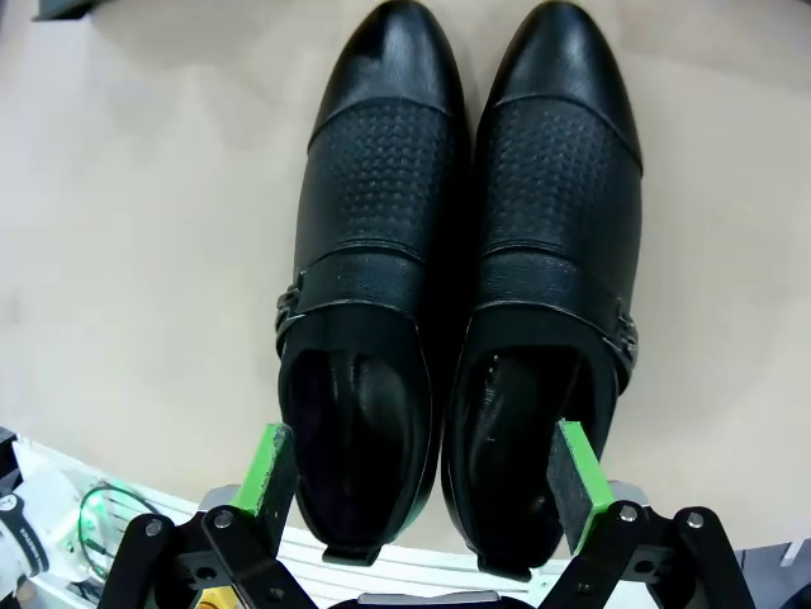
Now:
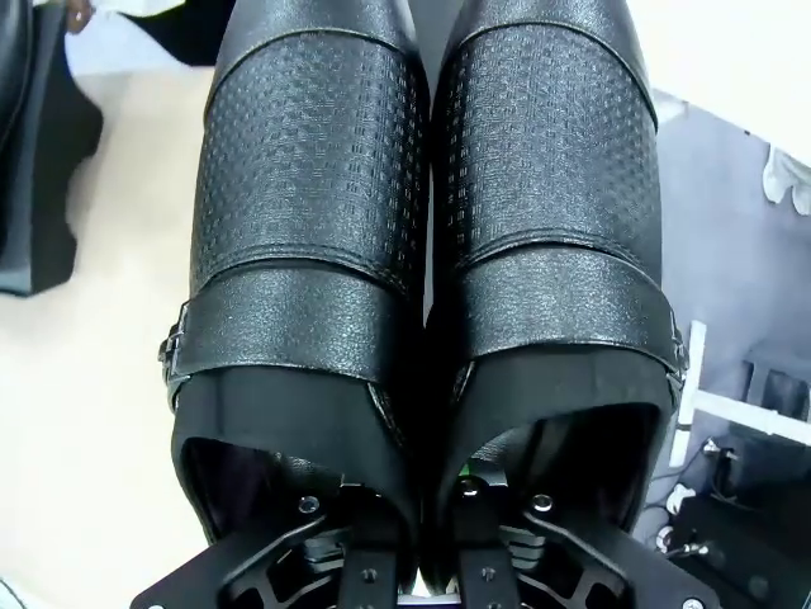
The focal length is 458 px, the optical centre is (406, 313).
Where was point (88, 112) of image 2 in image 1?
out of view
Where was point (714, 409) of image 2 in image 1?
out of view
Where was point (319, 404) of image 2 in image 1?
moved
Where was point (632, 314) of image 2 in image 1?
moved
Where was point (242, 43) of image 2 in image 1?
moved
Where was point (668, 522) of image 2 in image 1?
out of view
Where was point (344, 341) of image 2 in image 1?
moved
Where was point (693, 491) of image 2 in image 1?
out of view
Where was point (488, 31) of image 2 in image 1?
moved
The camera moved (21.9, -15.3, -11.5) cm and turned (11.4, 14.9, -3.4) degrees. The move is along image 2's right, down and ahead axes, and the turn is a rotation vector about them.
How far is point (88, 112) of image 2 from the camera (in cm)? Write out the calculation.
Match in image 1: out of view, so can't triangulate
Estimated depth ≈ 32.0 cm
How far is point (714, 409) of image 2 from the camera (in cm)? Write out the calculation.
Match in image 1: out of view, so can't triangulate
Estimated depth ≈ 110.4 cm
